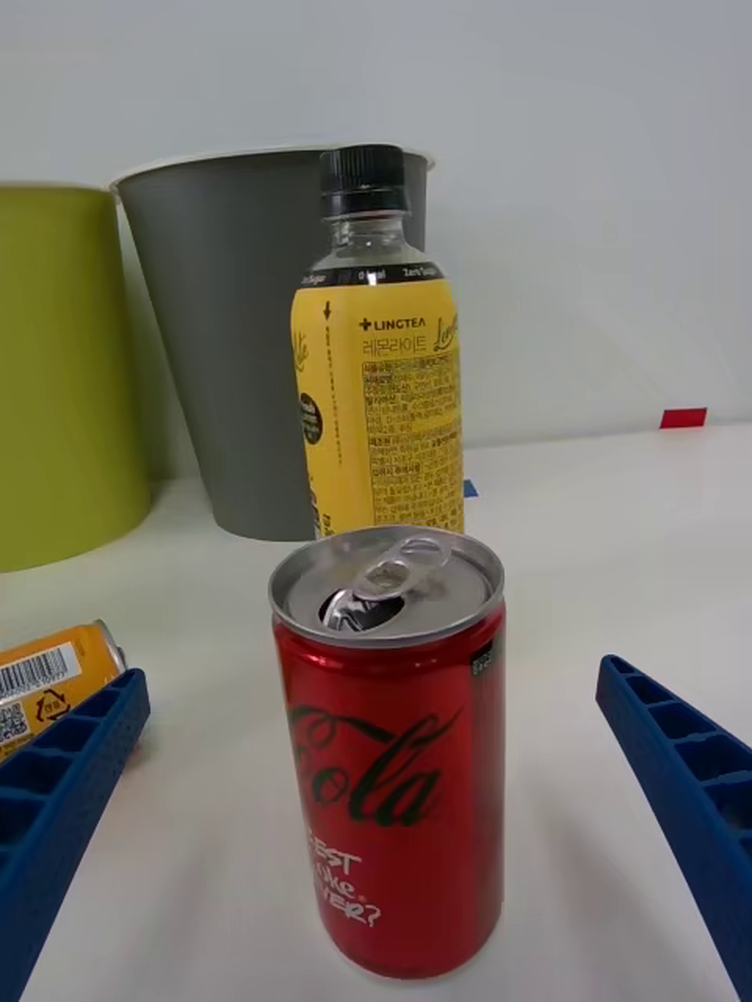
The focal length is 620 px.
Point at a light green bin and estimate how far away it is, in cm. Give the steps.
Pixel: (63, 378)
Edges: (74, 187), (74, 553)
Size in the image = 553 - 187 = 366 px
Actual size ≈ 22.8 cm
Distance from the camera = focal length · actual size / size in the image = 620 · 22.8 / 366 = 38.6 cm
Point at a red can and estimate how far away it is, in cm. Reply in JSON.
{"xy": [392, 735], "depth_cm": 12.0}
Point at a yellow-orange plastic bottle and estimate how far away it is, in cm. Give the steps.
Pixel: (376, 400)
Edges: (294, 344), (457, 336)
Size in the image = √((457 - 294)² + (344 - 336)²) = 163 px
Actual size ≈ 5.8 cm
Distance from the camera = focal length · actual size / size in the image = 620 · 5.8 / 163 = 22.1 cm
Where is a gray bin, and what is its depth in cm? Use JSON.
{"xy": [221, 345], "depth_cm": 35.7}
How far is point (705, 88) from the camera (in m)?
0.480
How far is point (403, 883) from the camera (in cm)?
13.6
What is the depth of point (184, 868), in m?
0.188
